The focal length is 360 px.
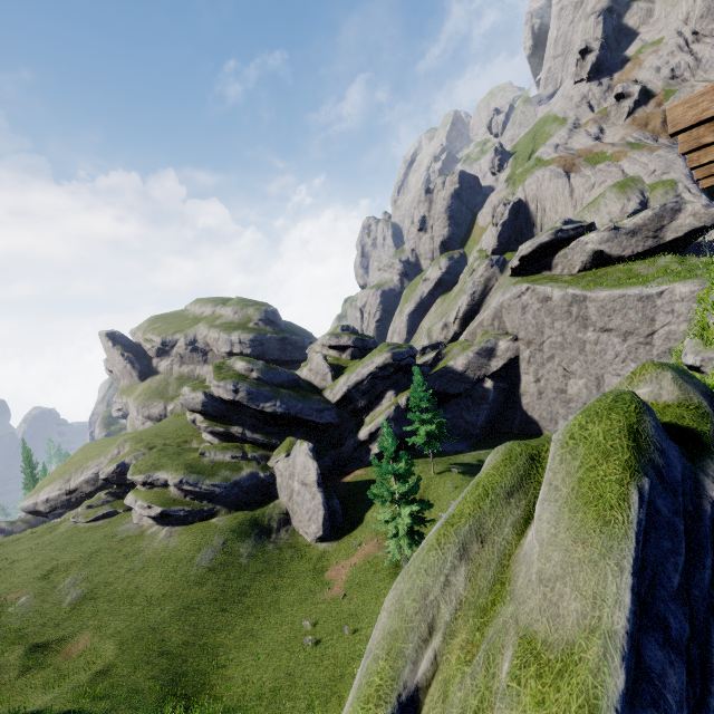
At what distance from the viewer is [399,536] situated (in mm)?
20859

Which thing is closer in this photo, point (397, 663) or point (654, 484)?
point (654, 484)

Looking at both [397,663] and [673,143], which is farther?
[673,143]

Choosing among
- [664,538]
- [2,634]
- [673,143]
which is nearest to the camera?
[664,538]

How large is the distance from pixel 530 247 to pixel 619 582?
149 feet

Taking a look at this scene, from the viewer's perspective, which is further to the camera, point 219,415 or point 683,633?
point 219,415

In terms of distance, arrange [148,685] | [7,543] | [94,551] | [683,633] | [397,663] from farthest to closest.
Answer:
[7,543] > [94,551] > [148,685] > [397,663] > [683,633]

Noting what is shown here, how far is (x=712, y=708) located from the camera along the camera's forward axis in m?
2.91

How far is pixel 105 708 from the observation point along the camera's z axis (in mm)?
18031

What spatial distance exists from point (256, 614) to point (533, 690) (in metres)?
28.5

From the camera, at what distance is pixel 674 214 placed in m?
37.5

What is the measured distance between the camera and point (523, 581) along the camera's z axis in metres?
4.02

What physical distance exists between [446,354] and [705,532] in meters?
46.1

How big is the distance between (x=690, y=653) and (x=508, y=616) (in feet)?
4.84

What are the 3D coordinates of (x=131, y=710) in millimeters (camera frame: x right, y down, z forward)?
(-11460, 17911, 18109)

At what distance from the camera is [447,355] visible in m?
48.5

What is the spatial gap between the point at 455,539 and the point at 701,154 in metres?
10.9

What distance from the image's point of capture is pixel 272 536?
33.8 metres

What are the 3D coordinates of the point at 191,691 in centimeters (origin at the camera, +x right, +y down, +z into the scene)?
(-930, 1875, 2003)

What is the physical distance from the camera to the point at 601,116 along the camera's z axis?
226ft

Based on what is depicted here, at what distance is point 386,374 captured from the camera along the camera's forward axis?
4106cm

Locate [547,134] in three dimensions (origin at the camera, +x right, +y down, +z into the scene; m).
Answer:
(41.13, -48.12, 77.19)

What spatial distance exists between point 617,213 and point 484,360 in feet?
90.3
